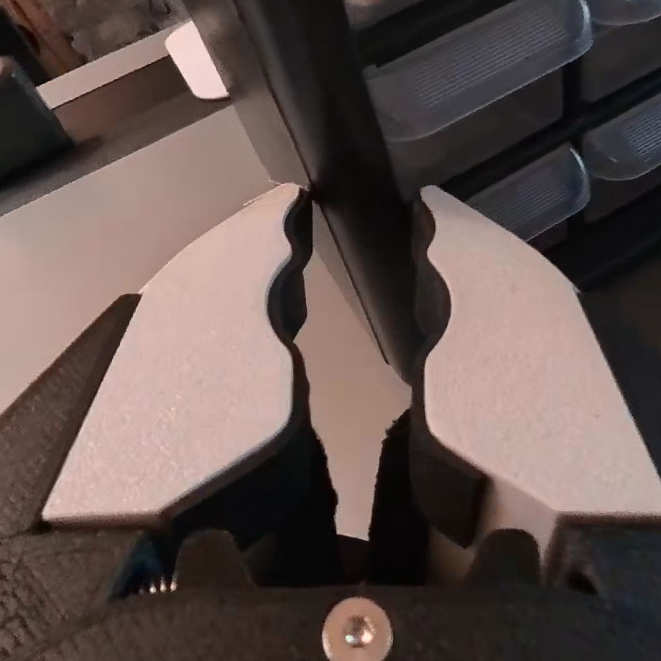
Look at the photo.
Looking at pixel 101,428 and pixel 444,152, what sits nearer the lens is pixel 101,428.
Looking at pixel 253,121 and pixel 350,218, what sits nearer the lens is pixel 350,218.
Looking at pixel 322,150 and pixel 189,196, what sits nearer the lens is pixel 322,150.
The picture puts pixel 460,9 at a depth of 107 mm.
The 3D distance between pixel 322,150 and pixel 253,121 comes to 64 mm.
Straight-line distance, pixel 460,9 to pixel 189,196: 220 mm.
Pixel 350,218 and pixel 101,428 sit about 72 mm from each other.
